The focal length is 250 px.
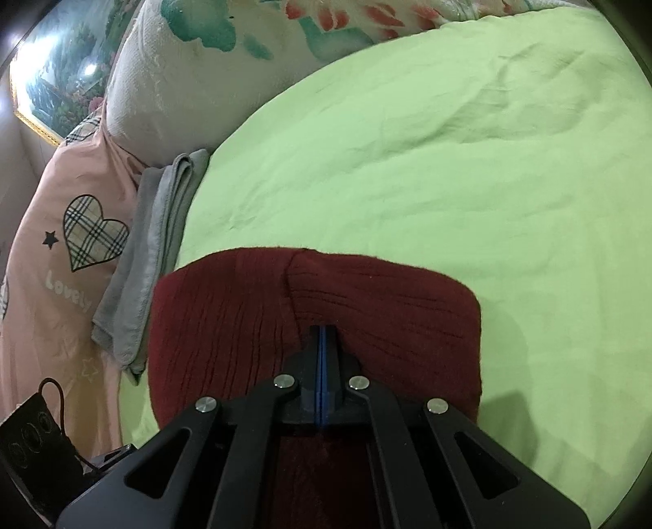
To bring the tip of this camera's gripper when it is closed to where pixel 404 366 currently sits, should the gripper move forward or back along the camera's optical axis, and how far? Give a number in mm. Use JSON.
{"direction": "back", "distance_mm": 34}

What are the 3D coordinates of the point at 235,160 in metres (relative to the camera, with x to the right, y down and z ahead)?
(-0.134, -0.166, 0.346)

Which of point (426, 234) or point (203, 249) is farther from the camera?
point (203, 249)

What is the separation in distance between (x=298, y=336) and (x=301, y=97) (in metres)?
0.307

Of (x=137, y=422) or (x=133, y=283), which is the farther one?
(x=133, y=283)

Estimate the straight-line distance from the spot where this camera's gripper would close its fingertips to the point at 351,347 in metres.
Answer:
0.028

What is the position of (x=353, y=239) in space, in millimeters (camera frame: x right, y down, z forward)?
(20, -20, 167)

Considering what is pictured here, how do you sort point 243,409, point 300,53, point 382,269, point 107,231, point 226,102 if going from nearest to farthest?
1. point 243,409
2. point 382,269
3. point 300,53
4. point 226,102
5. point 107,231

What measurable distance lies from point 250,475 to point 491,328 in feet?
0.368

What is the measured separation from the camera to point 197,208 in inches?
15.45

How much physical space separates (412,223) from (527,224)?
7.0 centimetres

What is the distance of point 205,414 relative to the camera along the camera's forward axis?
0.194 feet

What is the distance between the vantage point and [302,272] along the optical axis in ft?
0.413

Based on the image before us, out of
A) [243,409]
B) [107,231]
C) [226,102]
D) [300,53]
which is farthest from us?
[107,231]

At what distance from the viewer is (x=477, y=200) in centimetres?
12.2

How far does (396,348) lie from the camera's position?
0.099m

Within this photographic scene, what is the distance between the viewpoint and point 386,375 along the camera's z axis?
95 millimetres

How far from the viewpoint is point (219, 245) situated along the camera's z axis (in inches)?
11.51

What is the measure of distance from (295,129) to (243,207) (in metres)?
0.111

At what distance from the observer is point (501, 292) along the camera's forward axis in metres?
0.099

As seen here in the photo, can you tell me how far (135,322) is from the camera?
0.347 m

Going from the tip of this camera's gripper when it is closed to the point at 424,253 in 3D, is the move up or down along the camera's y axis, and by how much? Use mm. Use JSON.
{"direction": "up", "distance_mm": 45}

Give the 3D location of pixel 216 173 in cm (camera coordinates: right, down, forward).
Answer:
(-18.2, -16.4, 38.2)

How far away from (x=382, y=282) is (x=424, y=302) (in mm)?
22

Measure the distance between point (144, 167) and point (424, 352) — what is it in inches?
28.27

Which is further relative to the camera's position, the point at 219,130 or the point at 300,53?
the point at 219,130

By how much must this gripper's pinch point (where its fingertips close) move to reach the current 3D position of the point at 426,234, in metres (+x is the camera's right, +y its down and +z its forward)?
(0.058, -0.056, 0.007)
